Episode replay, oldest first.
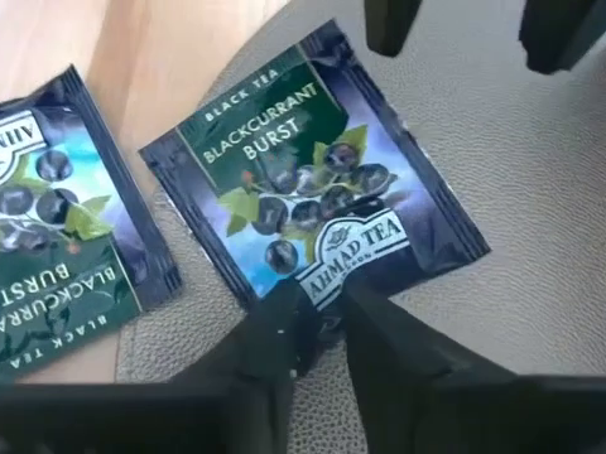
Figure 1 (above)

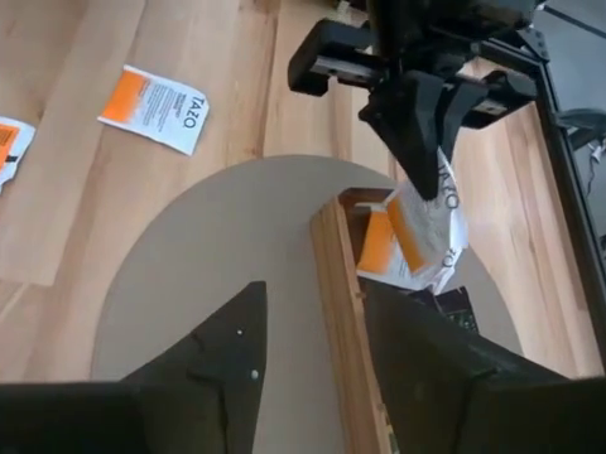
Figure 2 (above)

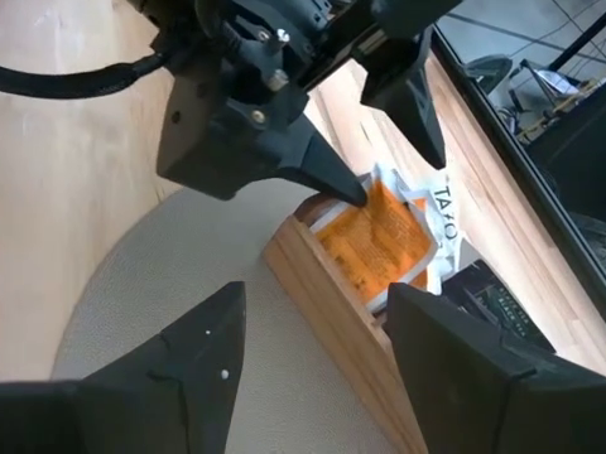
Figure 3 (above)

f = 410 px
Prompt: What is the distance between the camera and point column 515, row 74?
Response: 293.1 cm from the camera.

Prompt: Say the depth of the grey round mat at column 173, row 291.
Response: Depth: 24.4 cm.

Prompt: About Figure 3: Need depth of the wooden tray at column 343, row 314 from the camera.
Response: I'd say 25.1 cm.

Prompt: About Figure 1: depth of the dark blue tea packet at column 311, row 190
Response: About 10.7 cm from the camera.

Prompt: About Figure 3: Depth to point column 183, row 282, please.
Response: Its depth is about 24.9 cm.

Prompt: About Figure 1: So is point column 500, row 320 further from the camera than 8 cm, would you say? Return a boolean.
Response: True

